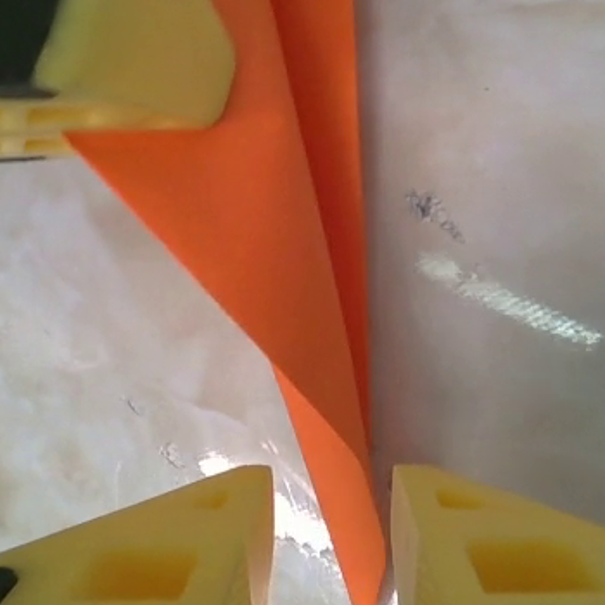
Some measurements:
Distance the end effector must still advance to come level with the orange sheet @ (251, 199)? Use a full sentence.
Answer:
Along the gripper's pointing direction, the orange sheet @ (251, 199) lies ahead of the fingertips by 37 mm.
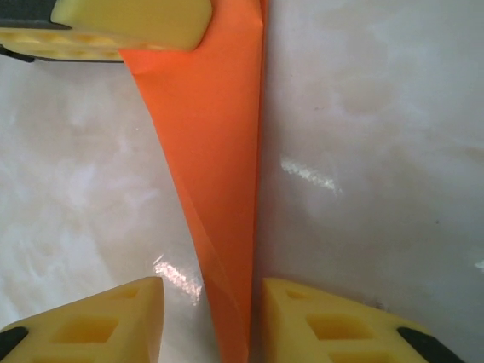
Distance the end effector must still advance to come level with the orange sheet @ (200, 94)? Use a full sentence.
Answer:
Along the gripper's pointing direction, the orange sheet @ (200, 94) lies ahead of the fingertips by 30 mm.
